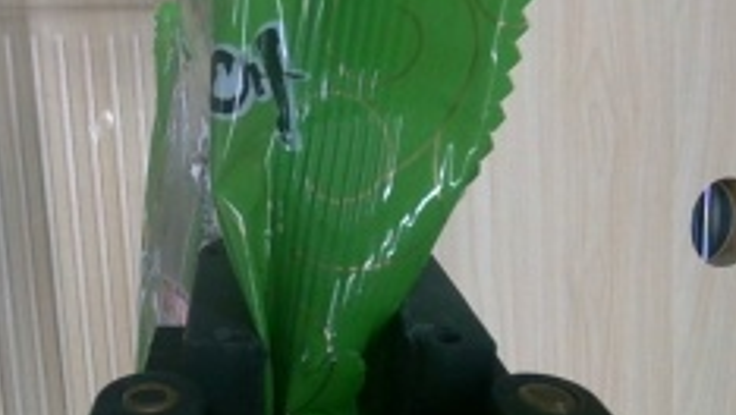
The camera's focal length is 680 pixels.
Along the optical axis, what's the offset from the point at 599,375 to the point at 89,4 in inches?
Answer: -4.6
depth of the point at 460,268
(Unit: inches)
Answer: 13.7
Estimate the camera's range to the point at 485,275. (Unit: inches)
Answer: 13.9
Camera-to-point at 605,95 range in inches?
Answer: 14.8
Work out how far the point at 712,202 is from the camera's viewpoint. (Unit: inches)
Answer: 16.1
